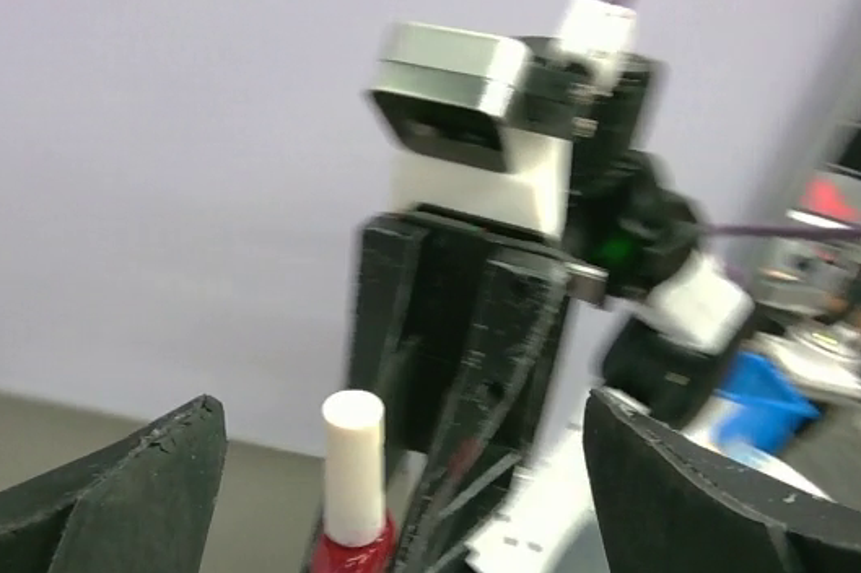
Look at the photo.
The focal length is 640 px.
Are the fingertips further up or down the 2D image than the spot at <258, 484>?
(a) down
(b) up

b

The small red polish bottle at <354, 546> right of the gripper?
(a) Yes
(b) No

b

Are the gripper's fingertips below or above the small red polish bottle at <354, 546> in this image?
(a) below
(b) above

b

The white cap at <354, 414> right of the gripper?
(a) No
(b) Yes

a

